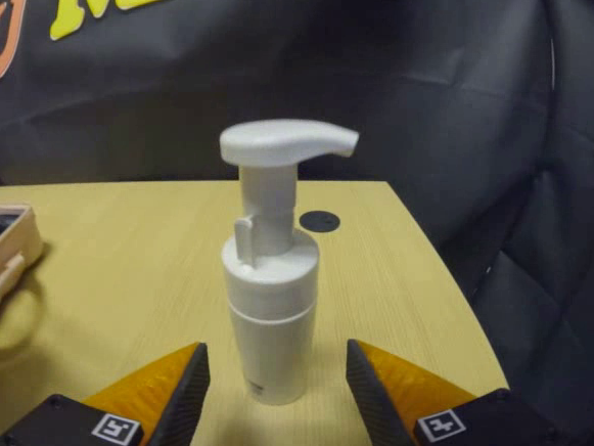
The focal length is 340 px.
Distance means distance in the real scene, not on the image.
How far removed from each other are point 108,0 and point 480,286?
47.35 inches

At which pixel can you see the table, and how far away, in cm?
[133, 259], 38.3 cm

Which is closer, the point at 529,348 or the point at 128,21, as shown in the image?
the point at 128,21

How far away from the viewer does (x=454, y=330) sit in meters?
0.287

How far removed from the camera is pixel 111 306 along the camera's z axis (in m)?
0.307

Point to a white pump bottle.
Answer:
[272,312]

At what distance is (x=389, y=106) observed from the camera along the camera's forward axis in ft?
1.953

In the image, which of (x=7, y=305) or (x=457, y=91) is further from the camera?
(x=457, y=91)

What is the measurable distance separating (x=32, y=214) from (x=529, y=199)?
101.5 centimetres

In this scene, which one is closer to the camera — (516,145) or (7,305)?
(7,305)

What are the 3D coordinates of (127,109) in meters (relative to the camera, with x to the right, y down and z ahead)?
(-0.332, -0.259, 0.573)

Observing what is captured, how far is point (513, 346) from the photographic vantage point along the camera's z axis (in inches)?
27.62

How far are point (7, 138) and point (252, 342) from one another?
86.1 cm

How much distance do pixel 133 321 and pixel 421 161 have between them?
61.7cm

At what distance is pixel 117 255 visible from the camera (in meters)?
0.391

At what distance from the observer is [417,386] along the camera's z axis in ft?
0.327

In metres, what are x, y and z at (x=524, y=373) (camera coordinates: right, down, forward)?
(0.606, 0.434, 0.637)

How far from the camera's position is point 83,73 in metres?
0.520

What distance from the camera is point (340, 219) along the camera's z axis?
487mm
